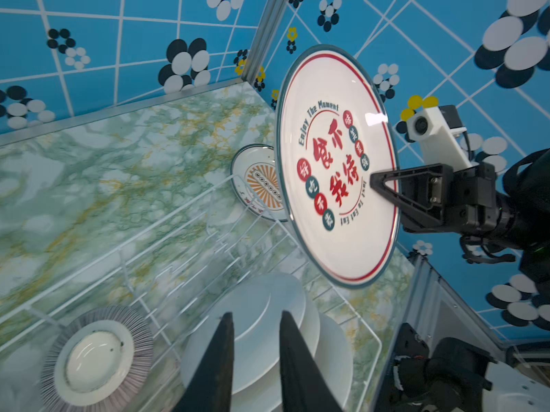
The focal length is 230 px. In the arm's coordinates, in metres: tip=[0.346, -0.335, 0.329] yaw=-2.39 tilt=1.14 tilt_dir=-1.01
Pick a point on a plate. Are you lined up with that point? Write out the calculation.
Plate: pixel (334, 142)
Spot straight below the gripper: (167, 359)
Offset right in the picture ≈ 0.086 m
Offset up in the picture ≈ 0.148 m
Picture right, in the arm's axes = (cos(yaw), sin(yaw)) = (cos(-2.39), sin(-2.39)) = (-0.731, -0.683)
Picture up, in the arm's axes = (-sin(yaw), cos(yaw)) = (0.683, -0.731)
Move = offset right * picture right + offset up * picture up = 0.086 * (-0.731, -0.683) + 0.148 * (0.683, -0.731) = (0.038, -0.167) m
Target = tip + move = (0.346, -0.335) + (0.038, -0.167) = (0.384, -0.502) m
Length of the move = sqrt(0.038^2 + (-0.167)^2) = 0.171 m
Lined up (within 0.02 m)? 0.171 >= 0.02, so no
